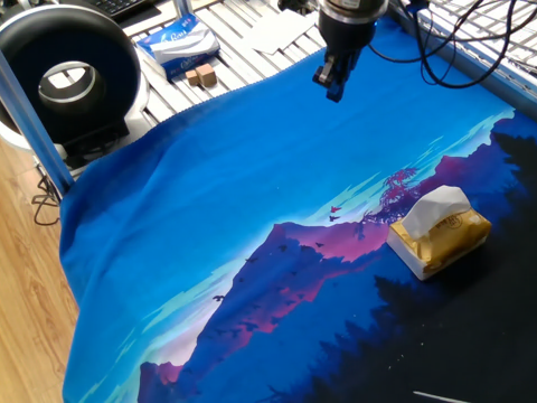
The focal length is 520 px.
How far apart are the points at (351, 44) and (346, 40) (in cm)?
0.9
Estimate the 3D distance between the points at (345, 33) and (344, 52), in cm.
4.2
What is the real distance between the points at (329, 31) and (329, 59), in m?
0.039
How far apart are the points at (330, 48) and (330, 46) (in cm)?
0.3
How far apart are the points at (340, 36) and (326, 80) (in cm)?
6.0
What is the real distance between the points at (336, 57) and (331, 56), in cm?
0.8
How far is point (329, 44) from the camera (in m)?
0.656
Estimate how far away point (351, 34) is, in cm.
63.5
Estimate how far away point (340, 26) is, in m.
0.628
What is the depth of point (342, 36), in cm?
63.8
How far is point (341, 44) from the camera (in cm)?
64.9
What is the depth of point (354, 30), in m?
0.631
